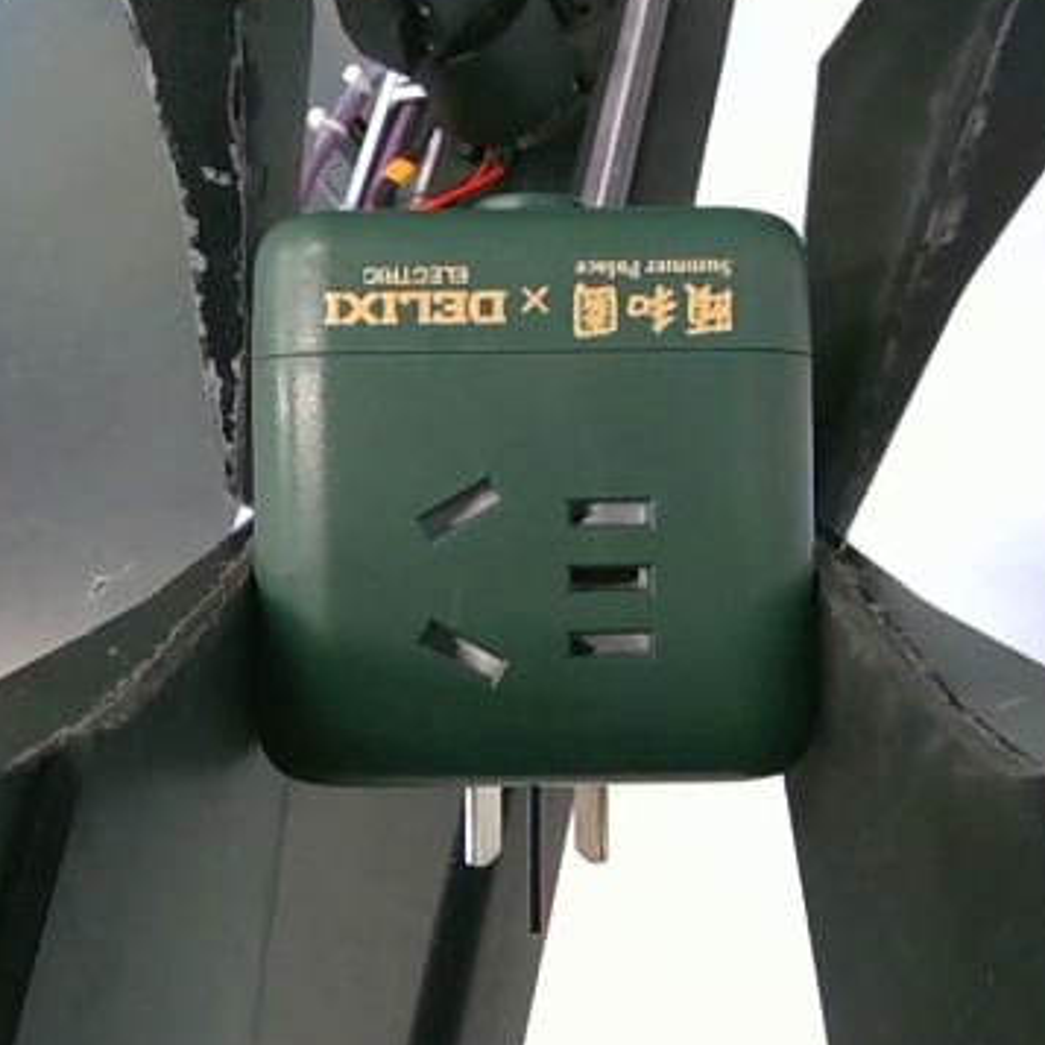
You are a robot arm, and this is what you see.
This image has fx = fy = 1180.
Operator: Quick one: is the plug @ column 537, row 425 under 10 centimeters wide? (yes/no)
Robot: Yes.
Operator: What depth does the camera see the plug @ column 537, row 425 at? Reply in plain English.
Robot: The plug @ column 537, row 425 sits 12.5 centimeters from the camera.
